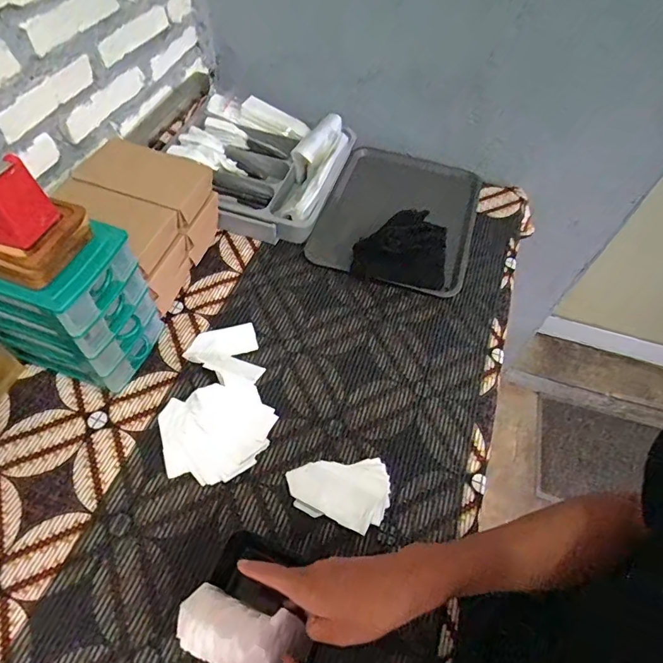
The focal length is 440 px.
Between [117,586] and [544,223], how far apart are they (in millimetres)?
1128

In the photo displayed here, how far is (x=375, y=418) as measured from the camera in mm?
653

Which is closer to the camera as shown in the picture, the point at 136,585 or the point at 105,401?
the point at 136,585

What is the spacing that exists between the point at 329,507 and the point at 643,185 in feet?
3.229

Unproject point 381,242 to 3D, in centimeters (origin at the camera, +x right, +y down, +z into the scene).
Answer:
(8.7, -15.4, 76.8)

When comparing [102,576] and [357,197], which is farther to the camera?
[357,197]

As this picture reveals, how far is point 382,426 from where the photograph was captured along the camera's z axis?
647mm

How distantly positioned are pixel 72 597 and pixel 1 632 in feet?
0.250

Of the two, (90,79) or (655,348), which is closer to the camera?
(90,79)

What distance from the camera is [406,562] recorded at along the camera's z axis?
39.1 cm

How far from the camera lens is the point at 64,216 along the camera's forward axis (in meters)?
0.507

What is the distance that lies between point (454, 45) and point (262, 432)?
809 mm

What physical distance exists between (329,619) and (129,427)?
389 millimetres

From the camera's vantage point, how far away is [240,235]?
848 mm

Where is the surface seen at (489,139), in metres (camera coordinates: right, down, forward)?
(0.369, -0.450, 1.042)

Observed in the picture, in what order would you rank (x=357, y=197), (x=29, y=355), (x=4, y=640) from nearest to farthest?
(x=4, y=640) < (x=29, y=355) < (x=357, y=197)

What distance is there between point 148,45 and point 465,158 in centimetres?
78.9

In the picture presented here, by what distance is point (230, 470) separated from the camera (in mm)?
572

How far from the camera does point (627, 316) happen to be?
1649 mm

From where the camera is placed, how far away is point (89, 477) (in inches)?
22.94

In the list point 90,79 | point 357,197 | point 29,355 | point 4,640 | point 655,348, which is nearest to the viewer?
point 4,640

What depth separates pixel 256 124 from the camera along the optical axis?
96.4 cm

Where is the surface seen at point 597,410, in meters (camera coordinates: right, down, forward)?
(1.002, 0.296, 1.676)
